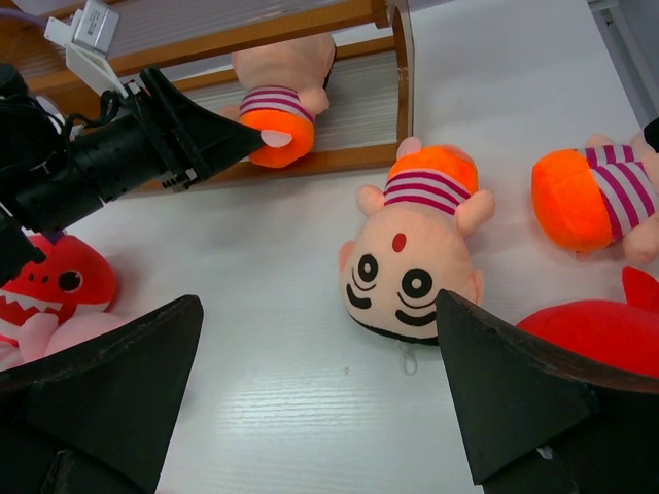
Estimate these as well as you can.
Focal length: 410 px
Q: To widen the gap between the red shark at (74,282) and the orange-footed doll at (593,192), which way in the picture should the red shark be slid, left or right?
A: Left
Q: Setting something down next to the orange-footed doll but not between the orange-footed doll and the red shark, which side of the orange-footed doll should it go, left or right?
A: Right
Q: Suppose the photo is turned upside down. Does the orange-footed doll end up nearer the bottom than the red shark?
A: Yes
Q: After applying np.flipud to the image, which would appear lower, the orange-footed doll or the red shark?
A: The orange-footed doll
